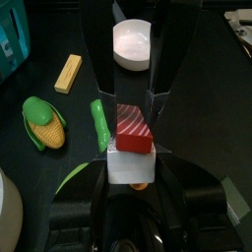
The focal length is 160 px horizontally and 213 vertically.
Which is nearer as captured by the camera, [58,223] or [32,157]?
[58,223]

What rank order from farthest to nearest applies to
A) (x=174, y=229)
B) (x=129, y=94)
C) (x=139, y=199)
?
(x=129, y=94)
(x=139, y=199)
(x=174, y=229)

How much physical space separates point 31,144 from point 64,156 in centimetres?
6.0

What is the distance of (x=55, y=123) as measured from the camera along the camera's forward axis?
0.228 m

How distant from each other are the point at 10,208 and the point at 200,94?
0.327 m

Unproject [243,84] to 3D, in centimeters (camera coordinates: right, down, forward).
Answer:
(24.5, -6.6, 31.9)

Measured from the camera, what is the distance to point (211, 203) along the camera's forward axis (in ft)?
0.234

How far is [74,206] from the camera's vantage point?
0.070 m

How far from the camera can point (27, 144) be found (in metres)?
0.246

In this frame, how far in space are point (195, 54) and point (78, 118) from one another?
0.934 ft

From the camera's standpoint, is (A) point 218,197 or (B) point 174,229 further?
(B) point 174,229

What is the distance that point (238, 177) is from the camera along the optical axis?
0.233m

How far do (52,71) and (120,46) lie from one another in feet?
0.500

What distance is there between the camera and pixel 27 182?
0.220 m

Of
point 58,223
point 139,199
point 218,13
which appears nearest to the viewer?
point 58,223

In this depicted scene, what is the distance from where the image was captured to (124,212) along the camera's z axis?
0.193 m

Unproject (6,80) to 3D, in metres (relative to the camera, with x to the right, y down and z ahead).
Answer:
(-0.240, -0.071, 0.305)

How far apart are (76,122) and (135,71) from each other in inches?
5.74

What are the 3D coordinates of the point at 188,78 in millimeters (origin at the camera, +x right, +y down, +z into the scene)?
(130, -77, 323)

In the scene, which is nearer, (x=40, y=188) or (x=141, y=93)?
(x=40, y=188)

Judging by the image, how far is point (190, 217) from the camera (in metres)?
0.071

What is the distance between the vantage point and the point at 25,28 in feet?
0.964

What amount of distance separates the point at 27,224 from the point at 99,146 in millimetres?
121
